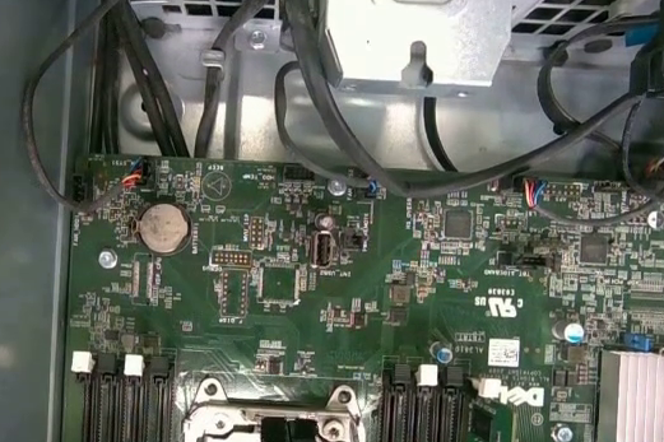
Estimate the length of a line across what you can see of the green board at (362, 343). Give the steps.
Real size ≈ 22.5 cm
Opposite edges: (67, 337), (601, 349)
Size in the image = √((601 − 67)² + (349 − 337)²) = 534 px
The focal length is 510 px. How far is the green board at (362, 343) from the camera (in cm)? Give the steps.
Distance = focal length × real size / size in the image = 510 × 22.5 / 534 = 21.5 cm
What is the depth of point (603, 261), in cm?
21.1
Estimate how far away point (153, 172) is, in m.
0.212
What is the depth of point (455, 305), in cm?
21.2
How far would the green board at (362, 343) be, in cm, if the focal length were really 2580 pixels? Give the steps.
Distance = focal length × real size / size in the image = 2580 × 22.5 / 534 = 108.7 cm
